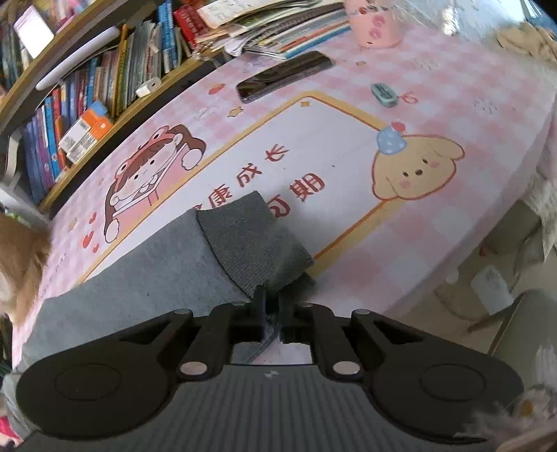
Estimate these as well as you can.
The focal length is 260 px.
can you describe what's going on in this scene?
a black two-fingered gripper is pinching a piece of grey cloth on a pink checked surface printed with cartoon characters. there are shelves of books off to the left, with a stack of books or magazines, a dark phone and a pink container toward the back.

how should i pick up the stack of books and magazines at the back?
support it from underneath with both hands and keep it level so nothing slides off.

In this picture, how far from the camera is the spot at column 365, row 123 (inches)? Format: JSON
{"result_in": 9.7}

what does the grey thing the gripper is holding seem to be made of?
it looks like soft woven or knit fabric.

